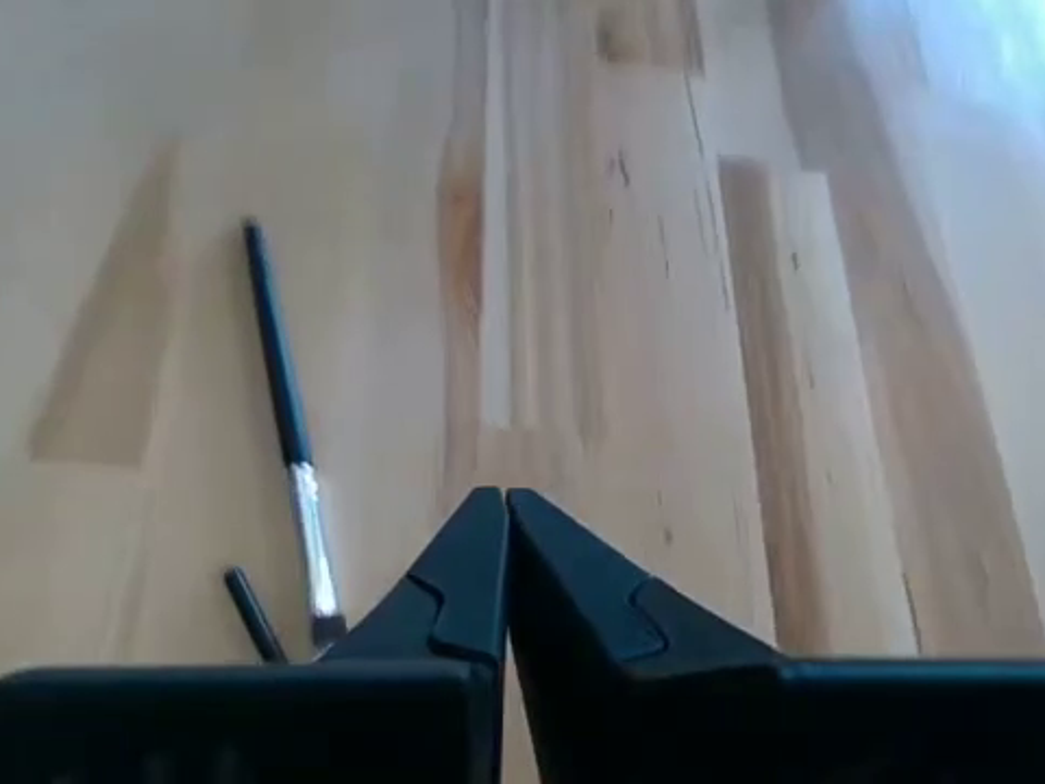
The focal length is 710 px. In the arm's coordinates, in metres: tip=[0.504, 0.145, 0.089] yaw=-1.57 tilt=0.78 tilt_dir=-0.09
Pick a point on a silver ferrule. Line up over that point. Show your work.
Silver ferrule: at (312, 523)
Spot straight below the gripper: (457, 594)
Error right in the image ≈ -0.040 m
Error up in the image ≈ 0.017 m
Image right, in the arm's axes = (cos(yaw), sin(yaw)) = (cos(-1.57), sin(-1.57)) = (0.001, -1.000)
Image up, in the arm's axes = (-sin(yaw), cos(yaw)) = (1.000, 0.001)
Move = error right × image right + error up × image up = -0.040 × (0.001, -1.000) + 0.017 × (1.000, 0.001) = (0.017, 0.040) m
Target = tip + move = (0.504, 0.145) + (0.017, 0.040) = (0.521, 0.185) m
Length of the move = √(0.017² + 0.040²) = 0.043 m
Lined up before the move (within 0.02 m)? 0.043 ≥ 0.02, so no
